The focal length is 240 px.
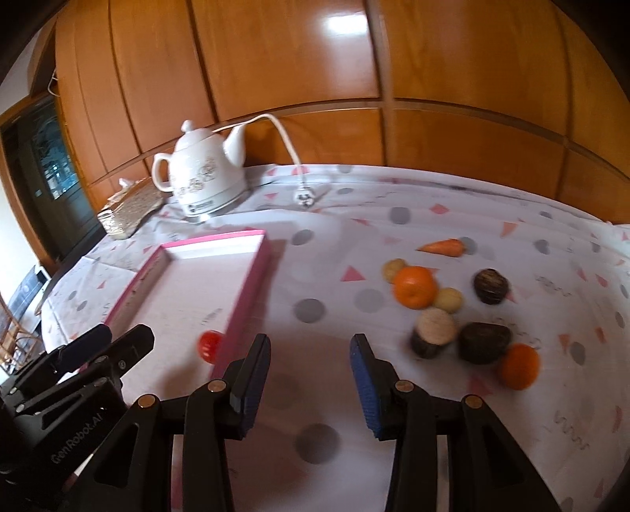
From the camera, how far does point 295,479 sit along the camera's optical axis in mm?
118

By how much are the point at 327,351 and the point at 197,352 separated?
122 millimetres

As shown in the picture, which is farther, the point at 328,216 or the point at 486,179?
the point at 486,179

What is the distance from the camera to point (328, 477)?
4.59 inches

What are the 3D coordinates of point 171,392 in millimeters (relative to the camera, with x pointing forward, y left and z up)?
(174, 124, -106)

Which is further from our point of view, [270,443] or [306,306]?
[306,306]

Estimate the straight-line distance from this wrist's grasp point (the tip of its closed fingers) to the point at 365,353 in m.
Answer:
0.039

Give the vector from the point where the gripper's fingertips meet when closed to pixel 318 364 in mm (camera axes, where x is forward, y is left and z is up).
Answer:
(54, -7, -35)

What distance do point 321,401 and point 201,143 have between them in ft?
1.414

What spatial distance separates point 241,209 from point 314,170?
15.5cm

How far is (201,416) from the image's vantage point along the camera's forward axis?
0.193 feet

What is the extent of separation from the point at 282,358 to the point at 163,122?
27.70 inches

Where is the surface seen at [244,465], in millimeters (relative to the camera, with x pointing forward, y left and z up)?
(127, 45, -134)

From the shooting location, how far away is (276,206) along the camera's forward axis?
39.7 centimetres

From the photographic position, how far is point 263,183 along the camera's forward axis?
0.487 meters

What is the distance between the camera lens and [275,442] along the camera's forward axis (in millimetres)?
140

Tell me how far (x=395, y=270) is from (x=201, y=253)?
25.6 centimetres

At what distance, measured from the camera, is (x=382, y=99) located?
335 mm

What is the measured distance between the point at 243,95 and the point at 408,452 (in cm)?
57.6

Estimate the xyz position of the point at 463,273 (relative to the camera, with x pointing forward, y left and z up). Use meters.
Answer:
(0.234, -0.174, 0.002)

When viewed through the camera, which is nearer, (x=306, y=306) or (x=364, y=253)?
(x=306, y=306)

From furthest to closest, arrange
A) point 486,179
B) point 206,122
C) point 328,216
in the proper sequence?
point 206,122
point 486,179
point 328,216

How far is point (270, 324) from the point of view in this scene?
0.218 meters

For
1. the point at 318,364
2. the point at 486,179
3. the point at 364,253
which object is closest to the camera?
the point at 318,364

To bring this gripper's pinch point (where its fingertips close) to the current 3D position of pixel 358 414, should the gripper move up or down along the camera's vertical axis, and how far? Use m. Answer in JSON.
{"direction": "down", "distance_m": 0.062}

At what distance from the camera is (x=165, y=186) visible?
1.443ft

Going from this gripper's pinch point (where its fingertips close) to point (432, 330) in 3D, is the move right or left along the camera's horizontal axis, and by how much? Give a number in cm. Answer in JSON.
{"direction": "right", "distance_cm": 9.3}
